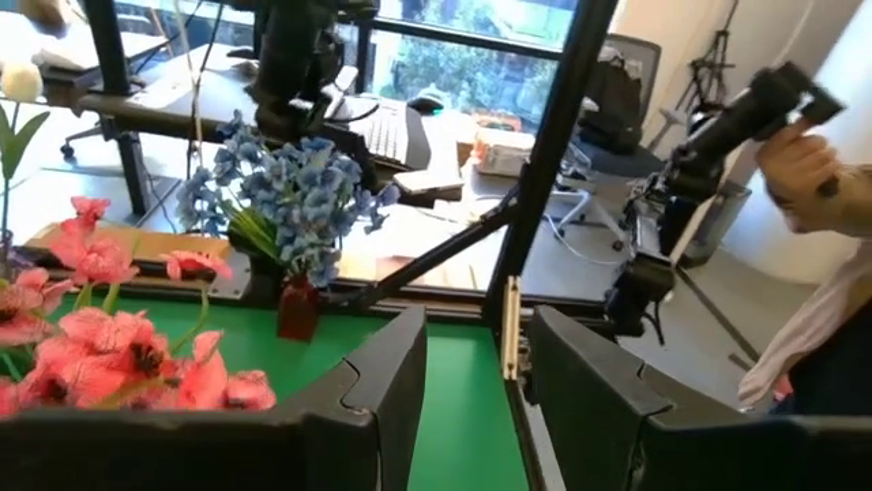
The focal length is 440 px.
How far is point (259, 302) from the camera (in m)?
0.677
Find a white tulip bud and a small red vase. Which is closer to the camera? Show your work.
White tulip bud: pixel (22, 79), depth ≈ 46.2 cm
Small red vase: pixel (297, 300), depth ≈ 62.4 cm
Compare the depths: 46.2 < 62.4
Closer to the camera: white tulip bud
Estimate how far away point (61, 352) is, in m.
0.145
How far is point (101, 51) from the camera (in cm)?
84.2
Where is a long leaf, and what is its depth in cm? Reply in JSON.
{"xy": [14, 152], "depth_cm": 49.8}
